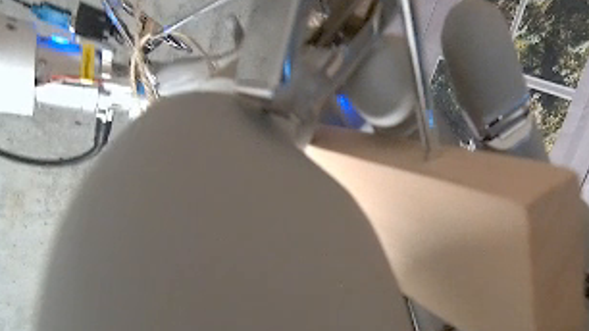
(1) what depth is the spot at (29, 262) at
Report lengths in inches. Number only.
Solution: 37.7
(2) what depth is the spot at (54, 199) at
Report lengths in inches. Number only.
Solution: 37.2
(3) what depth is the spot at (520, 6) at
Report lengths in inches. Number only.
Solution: 22.4
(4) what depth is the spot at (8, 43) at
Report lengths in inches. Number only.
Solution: 16.1
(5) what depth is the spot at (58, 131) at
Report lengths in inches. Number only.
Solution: 36.1
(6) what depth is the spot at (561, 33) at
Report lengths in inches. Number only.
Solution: 20.3
